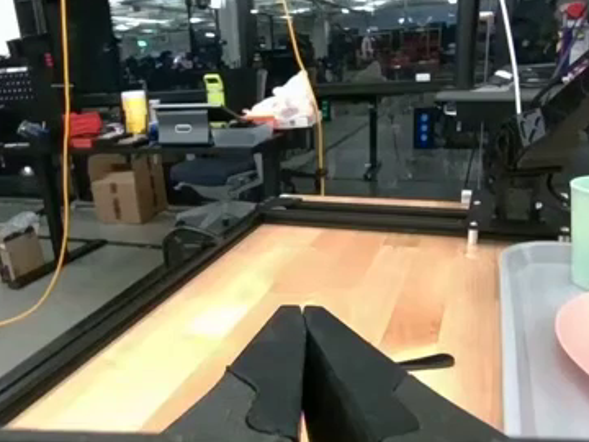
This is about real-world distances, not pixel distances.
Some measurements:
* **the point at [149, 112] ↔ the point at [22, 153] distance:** 0.62 m
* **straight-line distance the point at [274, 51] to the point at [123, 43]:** 1.03 m
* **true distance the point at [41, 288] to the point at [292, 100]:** 1.62 m
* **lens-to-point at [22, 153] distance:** 2.35 m
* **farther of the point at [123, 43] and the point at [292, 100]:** The point at [123, 43]
